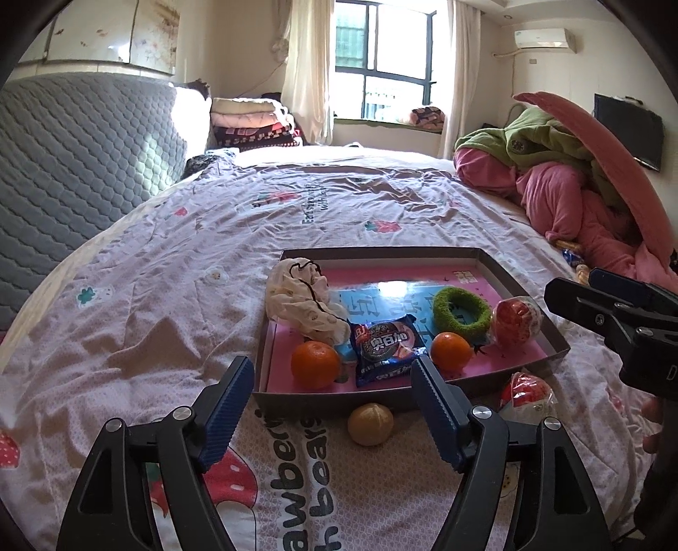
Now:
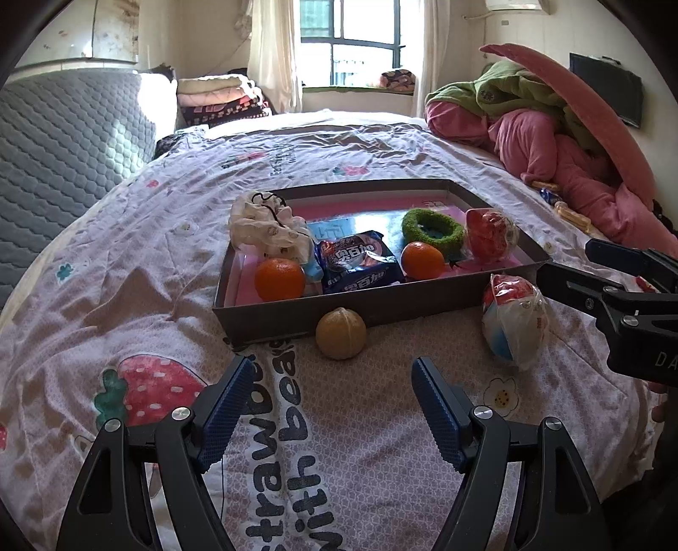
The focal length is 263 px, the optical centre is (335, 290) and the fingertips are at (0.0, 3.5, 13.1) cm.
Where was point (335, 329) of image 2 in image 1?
[367, 425]
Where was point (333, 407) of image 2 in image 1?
[357, 487]
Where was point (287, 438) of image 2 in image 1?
[317, 514]
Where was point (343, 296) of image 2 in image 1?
[376, 393]
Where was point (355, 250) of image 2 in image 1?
[389, 338]
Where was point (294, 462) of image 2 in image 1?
[322, 534]
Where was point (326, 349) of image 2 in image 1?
[356, 437]
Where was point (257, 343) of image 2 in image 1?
[289, 420]
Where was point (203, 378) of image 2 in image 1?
[239, 452]
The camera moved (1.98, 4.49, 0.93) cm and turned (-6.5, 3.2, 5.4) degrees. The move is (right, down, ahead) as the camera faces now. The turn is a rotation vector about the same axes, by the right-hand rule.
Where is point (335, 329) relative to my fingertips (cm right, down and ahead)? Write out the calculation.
Match in image 1: (367, 425)
Lens distortion: too large to triangulate
Depth by eye ≈ 15.8 cm
Right of the camera = (x − centre x) × depth ÷ focal length = (335 − 335) × 15.8 ÷ 263 = 0.0 cm
Down from the camera = (y − centre y) × depth ÷ focal length = (329 − 290) × 15.8 ÷ 263 = 2.3 cm
From the fingertips = (right, down, depth) − fingertips = (0.0, 2.3, 15.8) − (0.0, 3.5, 13.1) = (0.0, -1.2, 2.7) cm
Between the fingers? no
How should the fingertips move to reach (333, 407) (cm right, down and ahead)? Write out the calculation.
Match in image 1: (357, 487)
Lens distortion: too large to triangulate
Depth by eye ≈ 14.6 cm
Right of the camera ≈ -0.1 cm
Down from the camera ≈ 7.0 cm
From the fingertips = (right, down, depth) − fingertips = (-0.1, 7.0, 14.6) − (0.0, 3.5, 13.1) = (-0.1, 3.5, 1.5) cm
Between the fingers? no
